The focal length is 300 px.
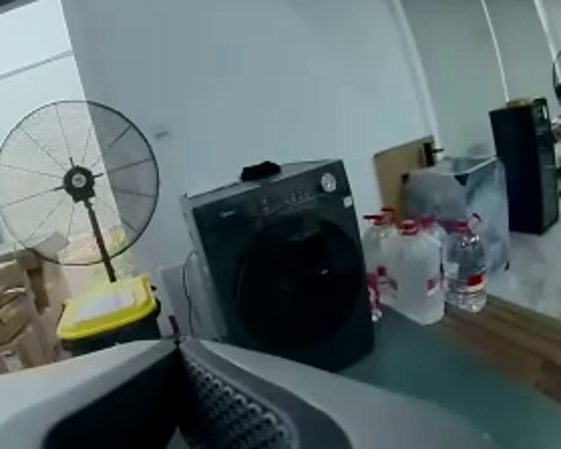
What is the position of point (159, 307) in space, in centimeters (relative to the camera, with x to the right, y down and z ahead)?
(-45.6, 33.5, 111.5)

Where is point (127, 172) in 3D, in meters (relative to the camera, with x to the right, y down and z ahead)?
(-0.753, -0.261, 1.371)

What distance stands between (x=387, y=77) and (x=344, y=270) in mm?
1653

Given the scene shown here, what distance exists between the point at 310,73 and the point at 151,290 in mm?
1644

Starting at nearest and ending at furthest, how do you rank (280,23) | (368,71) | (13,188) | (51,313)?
1. (13,188)
2. (51,313)
3. (280,23)
4. (368,71)

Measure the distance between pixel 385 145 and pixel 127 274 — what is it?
1954mm

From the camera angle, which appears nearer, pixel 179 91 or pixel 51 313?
pixel 51 313

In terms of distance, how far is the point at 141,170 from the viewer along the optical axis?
1.385 meters

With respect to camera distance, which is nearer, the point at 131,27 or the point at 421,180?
the point at 131,27

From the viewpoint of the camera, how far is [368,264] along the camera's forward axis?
1.900 m

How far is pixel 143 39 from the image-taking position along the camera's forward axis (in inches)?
57.26

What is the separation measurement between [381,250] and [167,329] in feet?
4.156

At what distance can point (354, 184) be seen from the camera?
7.101 feet

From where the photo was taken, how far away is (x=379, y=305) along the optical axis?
1699 mm

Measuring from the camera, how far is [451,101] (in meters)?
2.656

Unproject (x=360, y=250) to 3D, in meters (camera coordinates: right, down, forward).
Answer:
(0.320, 0.104, 1.259)

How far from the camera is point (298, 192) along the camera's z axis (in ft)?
3.613

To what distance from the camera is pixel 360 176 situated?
85.67 inches

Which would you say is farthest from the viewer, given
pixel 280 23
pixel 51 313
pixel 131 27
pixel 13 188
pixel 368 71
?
pixel 368 71

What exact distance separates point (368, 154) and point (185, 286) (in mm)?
1522

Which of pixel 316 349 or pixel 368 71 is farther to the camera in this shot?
pixel 368 71

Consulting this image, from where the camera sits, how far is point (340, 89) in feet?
6.643

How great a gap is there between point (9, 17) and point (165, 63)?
1341 mm
